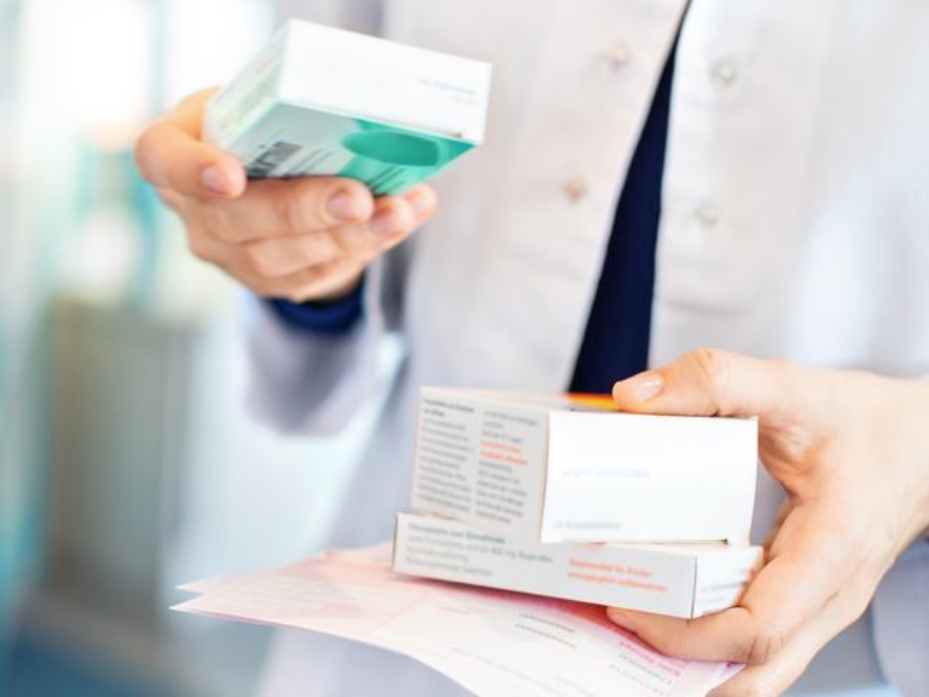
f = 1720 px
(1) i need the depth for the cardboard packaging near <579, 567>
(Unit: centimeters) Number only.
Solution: 55.9
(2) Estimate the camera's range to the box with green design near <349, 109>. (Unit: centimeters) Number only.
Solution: 54.6
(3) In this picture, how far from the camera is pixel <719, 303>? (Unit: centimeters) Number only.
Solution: 66.8
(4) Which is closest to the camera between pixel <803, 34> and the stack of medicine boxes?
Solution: stack of medicine boxes
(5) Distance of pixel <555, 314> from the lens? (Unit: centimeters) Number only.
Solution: 69.7
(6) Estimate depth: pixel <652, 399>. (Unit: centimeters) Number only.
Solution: 55.1
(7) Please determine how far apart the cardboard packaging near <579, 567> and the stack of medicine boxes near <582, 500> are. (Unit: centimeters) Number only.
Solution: 2.8
